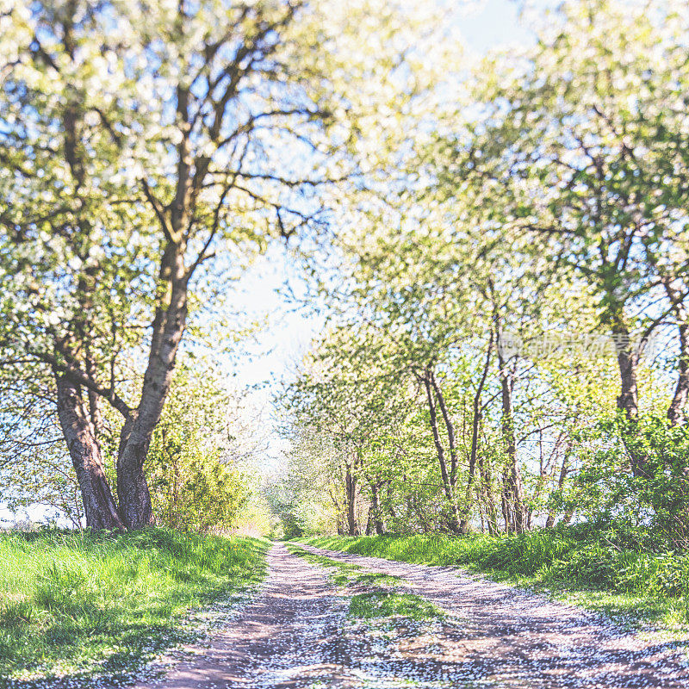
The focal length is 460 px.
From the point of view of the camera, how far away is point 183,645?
5770 millimetres

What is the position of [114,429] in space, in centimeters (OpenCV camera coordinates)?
(-901, 333, 1816)

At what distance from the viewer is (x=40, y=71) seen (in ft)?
19.6

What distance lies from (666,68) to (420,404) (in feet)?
43.8

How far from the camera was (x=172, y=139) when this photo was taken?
285 inches

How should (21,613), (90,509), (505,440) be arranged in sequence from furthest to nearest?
(505,440) > (90,509) > (21,613)

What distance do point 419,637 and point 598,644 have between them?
207 cm

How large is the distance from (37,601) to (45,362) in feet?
20.3

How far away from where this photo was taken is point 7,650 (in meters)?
4.67

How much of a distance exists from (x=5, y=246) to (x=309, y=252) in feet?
18.9

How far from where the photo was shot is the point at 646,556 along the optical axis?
25.2ft

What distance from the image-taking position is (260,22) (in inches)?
300

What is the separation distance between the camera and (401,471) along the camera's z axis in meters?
20.7

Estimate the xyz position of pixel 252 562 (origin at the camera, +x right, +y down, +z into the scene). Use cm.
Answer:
(-317, 755, 1600)

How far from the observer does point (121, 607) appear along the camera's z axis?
21.5ft

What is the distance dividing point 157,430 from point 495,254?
45.2 feet

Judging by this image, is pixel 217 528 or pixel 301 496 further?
pixel 301 496

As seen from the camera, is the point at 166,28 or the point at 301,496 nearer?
the point at 166,28

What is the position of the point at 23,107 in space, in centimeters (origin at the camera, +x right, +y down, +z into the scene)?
(-490, -363, 707)

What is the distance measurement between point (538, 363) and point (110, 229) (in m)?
13.3

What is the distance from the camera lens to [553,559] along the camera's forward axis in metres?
9.64

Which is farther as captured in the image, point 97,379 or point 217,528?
point 217,528

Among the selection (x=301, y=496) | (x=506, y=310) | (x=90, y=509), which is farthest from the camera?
(x=301, y=496)
